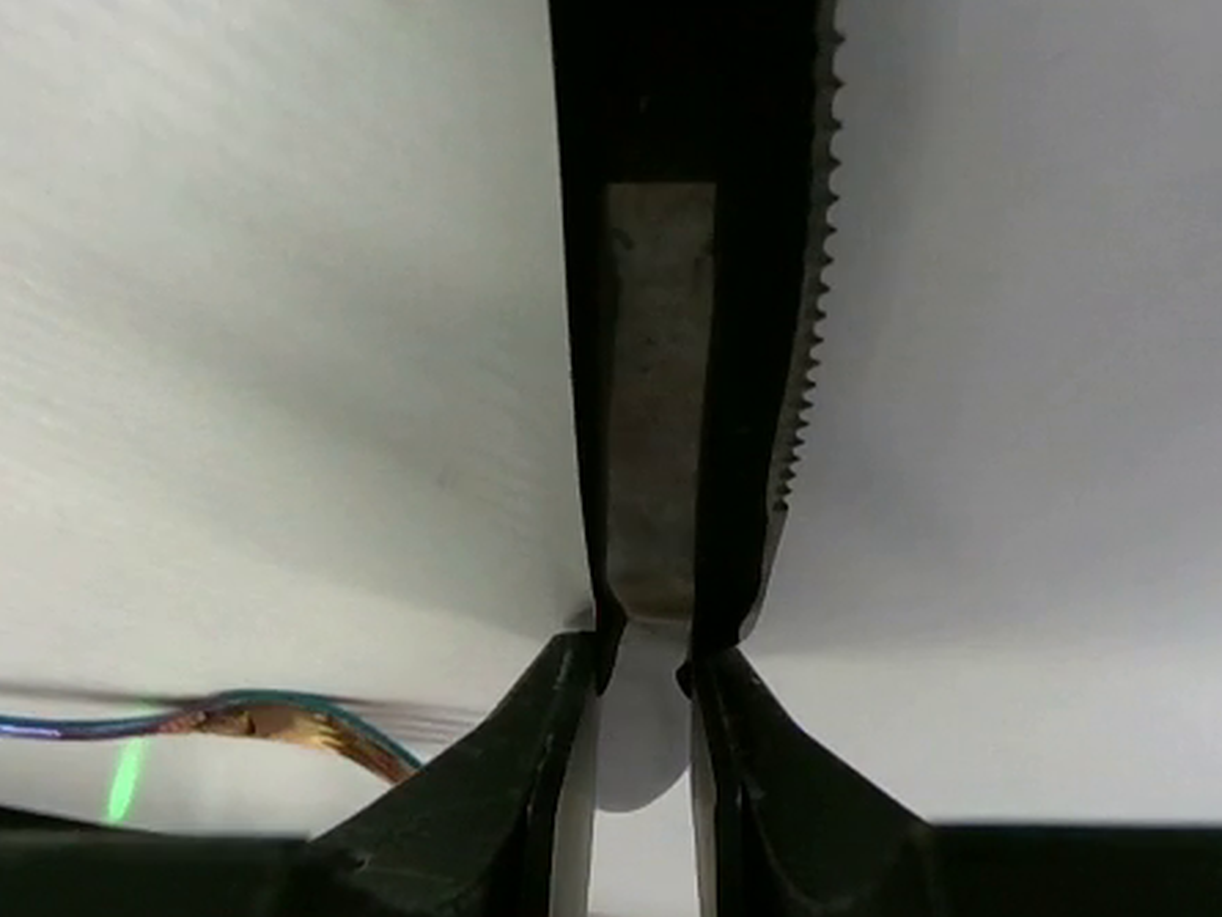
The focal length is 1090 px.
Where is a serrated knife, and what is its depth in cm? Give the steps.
Pixel: (693, 215)
Endpoints: (567, 251), (825, 251)
Size in the image = 825 − 567 = 258 px
Actual size ≈ 1.8 cm
Distance from the camera = focal length × actual size / size in the image = 1090 × 1.8 / 258 = 7.6 cm
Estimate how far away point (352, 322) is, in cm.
8.7
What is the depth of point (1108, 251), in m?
0.076
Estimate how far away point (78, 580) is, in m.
0.137
